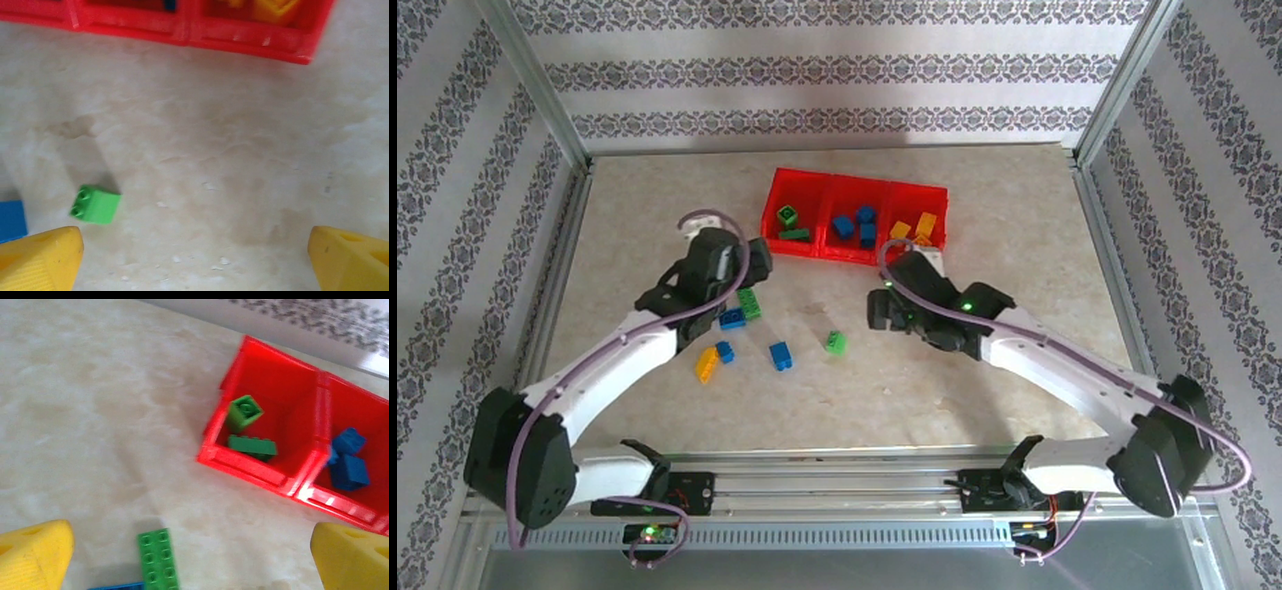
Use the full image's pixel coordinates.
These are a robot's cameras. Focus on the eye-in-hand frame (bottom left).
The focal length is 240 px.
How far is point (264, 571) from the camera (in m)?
0.26
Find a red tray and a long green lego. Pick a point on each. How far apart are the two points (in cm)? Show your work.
Red tray: pixel (243, 470), depth ~ 27.7 cm
Long green lego: pixel (158, 561), depth ~ 22.2 cm
Gap in the image plane ~ 12.1 cm
Depth gap = 27.7 - 22.2 = 5.5 cm
Straight-line distance = sqrt(gap in the image plane**2 + depth gap**2) = sqrt(12.1**2 + 5.5**2) = 13.3 cm
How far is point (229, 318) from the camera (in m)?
0.45
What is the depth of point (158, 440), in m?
0.30
